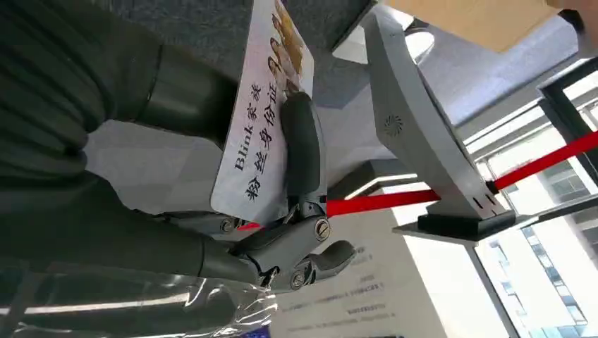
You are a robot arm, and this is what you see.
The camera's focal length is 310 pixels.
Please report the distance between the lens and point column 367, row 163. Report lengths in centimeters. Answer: 326.8 cm.
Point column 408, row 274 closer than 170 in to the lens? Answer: Yes.
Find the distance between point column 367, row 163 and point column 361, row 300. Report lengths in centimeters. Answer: 152.0 cm.
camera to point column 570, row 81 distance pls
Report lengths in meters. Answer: 2.621 m.
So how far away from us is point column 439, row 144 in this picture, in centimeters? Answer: 117.4 cm.
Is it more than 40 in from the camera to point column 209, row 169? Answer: Yes.
